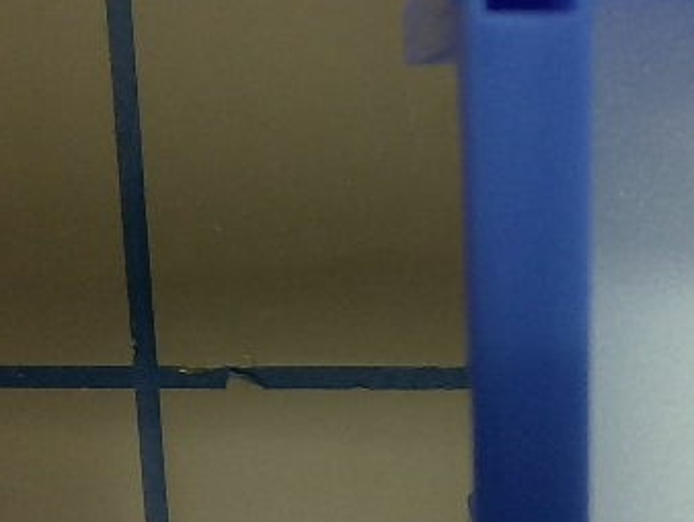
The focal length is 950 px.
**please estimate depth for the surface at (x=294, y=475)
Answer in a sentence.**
The surface at (x=294, y=475) lies at roughly 41.9 centimetres from the camera.

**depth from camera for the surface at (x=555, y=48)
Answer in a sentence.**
The distance between the lens and the surface at (x=555, y=48) is 8.8 centimetres.

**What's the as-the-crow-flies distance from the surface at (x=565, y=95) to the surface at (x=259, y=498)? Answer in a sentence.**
The surface at (x=565, y=95) and the surface at (x=259, y=498) are 36.0 centimetres apart.

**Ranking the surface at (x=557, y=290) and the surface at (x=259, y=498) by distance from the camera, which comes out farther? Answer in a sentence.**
From the camera's viewpoint, the farther of the surface at (x=557, y=290) and the surface at (x=259, y=498) is the surface at (x=259, y=498).

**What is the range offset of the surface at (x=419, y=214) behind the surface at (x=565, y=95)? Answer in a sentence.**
Along the optical axis, the surface at (x=419, y=214) is offset behind the surface at (x=565, y=95) by 30.0 centimetres.

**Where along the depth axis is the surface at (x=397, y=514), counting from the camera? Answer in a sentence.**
The distance between the lens and the surface at (x=397, y=514) is 41.6 centimetres.

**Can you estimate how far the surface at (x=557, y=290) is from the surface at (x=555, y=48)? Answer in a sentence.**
The vector from the surface at (x=555, y=48) to the surface at (x=557, y=290) has a length of 2.4 centimetres.

